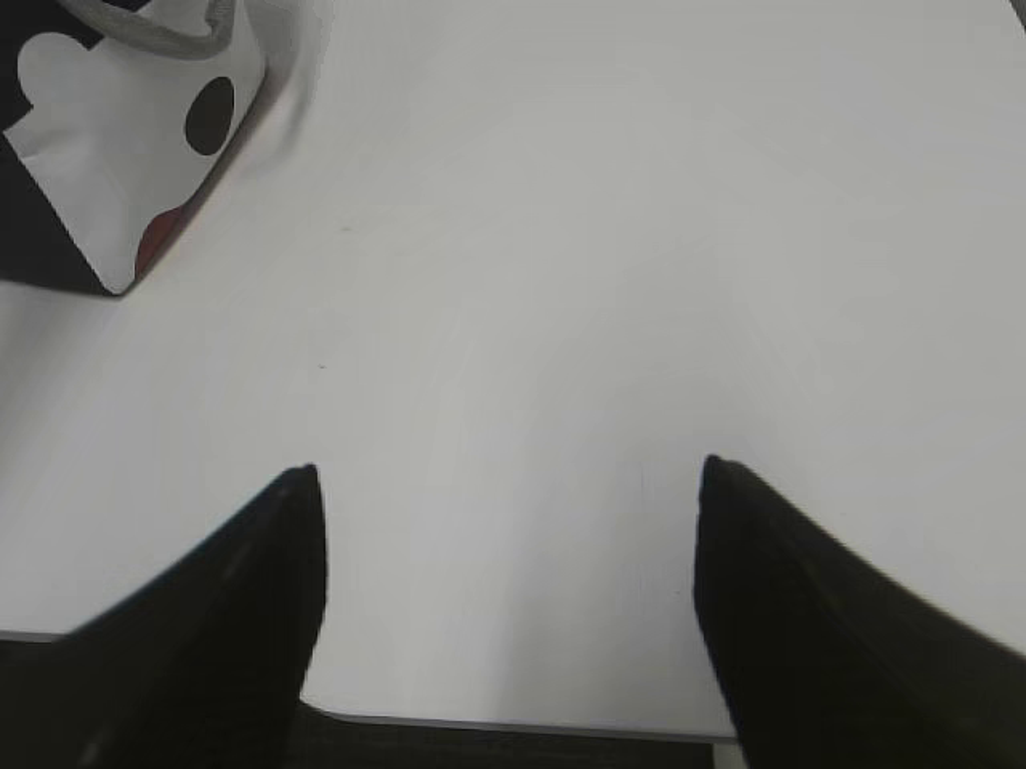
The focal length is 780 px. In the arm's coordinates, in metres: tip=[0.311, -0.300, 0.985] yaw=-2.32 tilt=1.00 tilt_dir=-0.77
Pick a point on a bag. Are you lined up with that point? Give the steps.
Bag: at (125, 95)
Where the gripper would land if it went straight down: (490, 726)
Offset right in the image ≈ -0.185 m
Offset up in the image ≈ 0.291 m
Image right, in the arm's axes = (cos(yaw), sin(yaw)) = (cos(-2.32), sin(-2.32)) = (-0.681, -0.732)
Image up, in the arm's axes = (-sin(yaw), cos(yaw)) = (0.732, -0.681)
Move = offset right · image right + offset up · image up = -0.185 · (-0.681, -0.732) + 0.291 · (0.732, -0.681) = (0.339, -0.063) m
Target = tip + move = (0.311, -0.300) + (0.339, -0.063) = (0.650, -0.363) m
Length of the move = √(0.339² + (-0.063)²) = 0.345 m
Lined up (within 0.02 m)? 0.345 ≥ 0.02, so no
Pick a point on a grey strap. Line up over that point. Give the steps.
Grey strap: at (119, 24)
Where the gripper would land if it went straight down: (490, 726)
Offset right in the image ≈ -0.171 m
Offset up in the image ≈ 0.287 m
Image right, in the arm's axes = (cos(yaw), sin(yaw)) = (cos(-2.32), sin(-2.32)) = (-0.681, -0.732)
Image up, in the arm's axes = (-sin(yaw), cos(yaw)) = (0.732, -0.681)
Move = offset right · image right + offset up · image up = -0.171 · (-0.681, -0.732) + 0.287 · (0.732, -0.681) = (0.327, -0.070) m
Target = tip + move = (0.311, -0.300) + (0.327, -0.070) = (0.638, -0.370) m
Length of the move = √(0.327² + (-0.070)²) = 0.334 m
Already lined up (within 0.02 m)? 0.334 ≥ 0.02, so no
